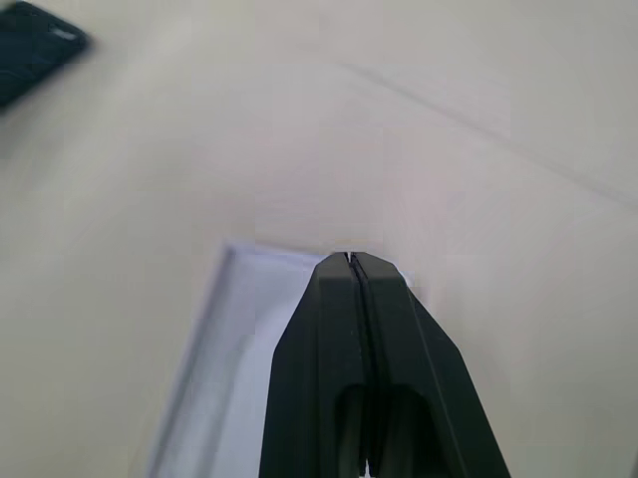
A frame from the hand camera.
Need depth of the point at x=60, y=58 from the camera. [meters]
0.256 m.
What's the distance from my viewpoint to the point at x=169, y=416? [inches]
6.4 in.
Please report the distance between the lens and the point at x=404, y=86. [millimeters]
251 mm.
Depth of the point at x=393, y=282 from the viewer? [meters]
0.074 m.
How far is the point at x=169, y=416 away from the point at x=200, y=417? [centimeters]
1.3 cm.
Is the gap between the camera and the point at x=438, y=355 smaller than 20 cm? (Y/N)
Y.
